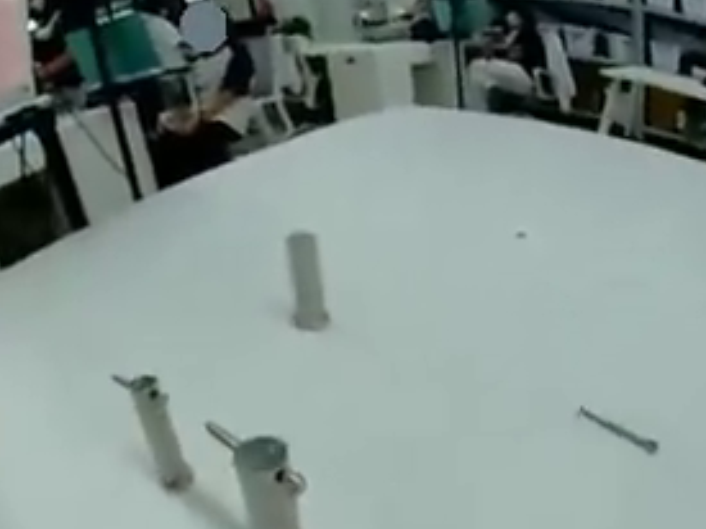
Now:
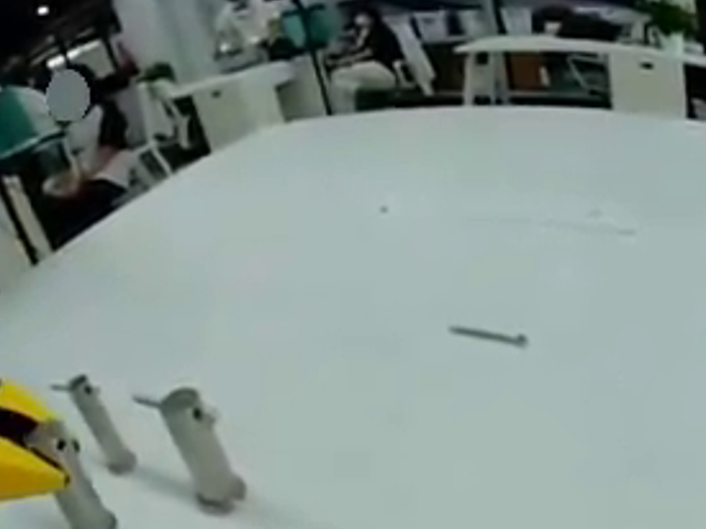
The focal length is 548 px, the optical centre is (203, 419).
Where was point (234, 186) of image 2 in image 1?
[354, 168]
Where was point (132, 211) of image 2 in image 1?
[241, 170]
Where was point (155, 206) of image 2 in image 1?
[265, 172]
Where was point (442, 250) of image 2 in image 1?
[576, 304]
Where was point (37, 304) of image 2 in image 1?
[118, 253]
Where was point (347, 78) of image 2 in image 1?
[484, 73]
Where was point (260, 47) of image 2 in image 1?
[403, 22]
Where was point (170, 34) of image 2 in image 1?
out of view
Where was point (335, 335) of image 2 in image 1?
[445, 379]
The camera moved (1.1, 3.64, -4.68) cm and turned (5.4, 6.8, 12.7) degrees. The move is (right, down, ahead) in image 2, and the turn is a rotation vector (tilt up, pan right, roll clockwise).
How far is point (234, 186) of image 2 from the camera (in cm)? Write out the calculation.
In image 1: (354, 168)
Lens distortion: too large to triangulate
Depth ≈ 74.6 cm
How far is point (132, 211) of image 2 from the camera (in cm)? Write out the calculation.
In image 1: (241, 170)
Lens distortion: too large to triangulate
Depth ≈ 81.8 cm
